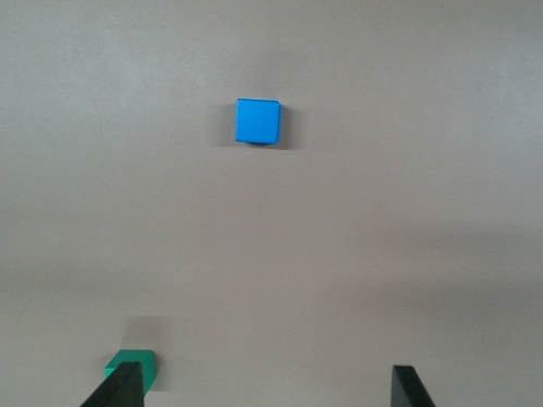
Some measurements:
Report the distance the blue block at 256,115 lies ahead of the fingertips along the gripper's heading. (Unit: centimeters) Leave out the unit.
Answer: 34.2
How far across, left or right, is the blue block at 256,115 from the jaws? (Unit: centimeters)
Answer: 3.5 left
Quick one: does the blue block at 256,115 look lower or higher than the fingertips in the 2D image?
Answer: higher
